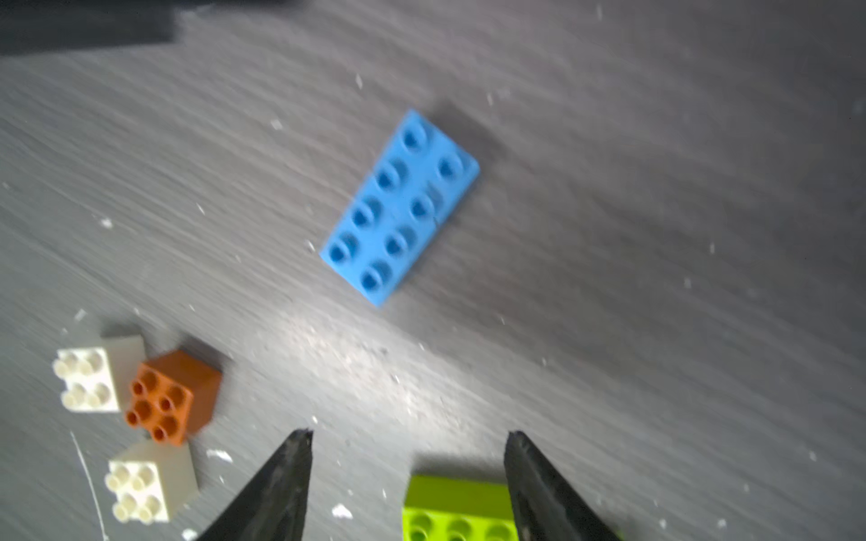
Question: So in this frame, is the orange brick at (176,386) off to the left or the right of the gripper?
Answer: left

Question: which is farther from the gripper fingertips, the lime-green brick at (452,510) or the blue brick at (416,185)?
Answer: blue brick

Question: With the orange brick at (176,386) as the fixed target, is the lime-green brick at (452,510) moved down or up in the image?
Answer: up

